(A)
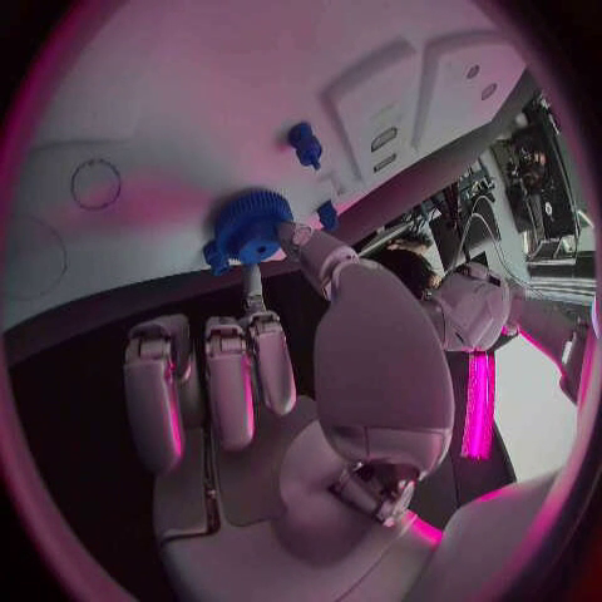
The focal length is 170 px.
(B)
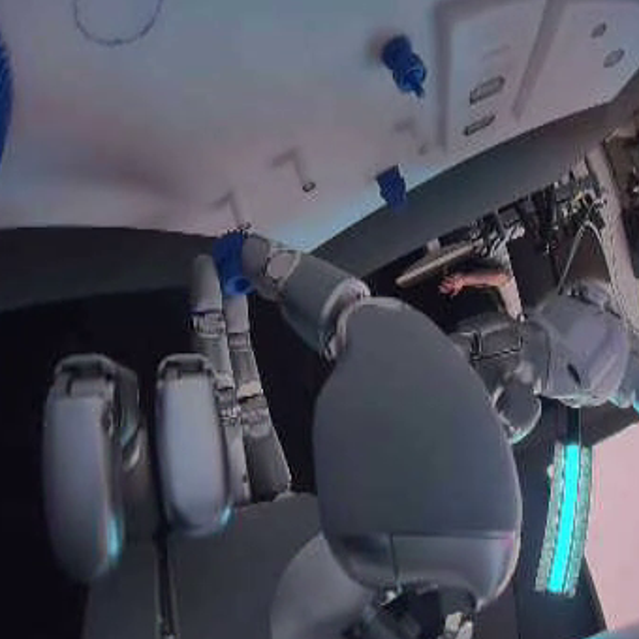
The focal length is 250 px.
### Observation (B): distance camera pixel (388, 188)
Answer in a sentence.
The depth of pixel (388, 188) is 184 millimetres.

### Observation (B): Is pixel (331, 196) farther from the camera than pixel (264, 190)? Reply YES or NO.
YES

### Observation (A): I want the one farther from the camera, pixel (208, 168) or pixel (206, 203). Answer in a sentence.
Between pixel (208, 168) and pixel (206, 203), the more distant from the lens is pixel (206, 203).

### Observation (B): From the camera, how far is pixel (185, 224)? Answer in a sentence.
From where the picture was taken, pixel (185, 224) is about 134 millimetres away.

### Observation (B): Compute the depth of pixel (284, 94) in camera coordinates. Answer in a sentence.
In camera coordinates, pixel (284, 94) has a depth of 88 millimetres.

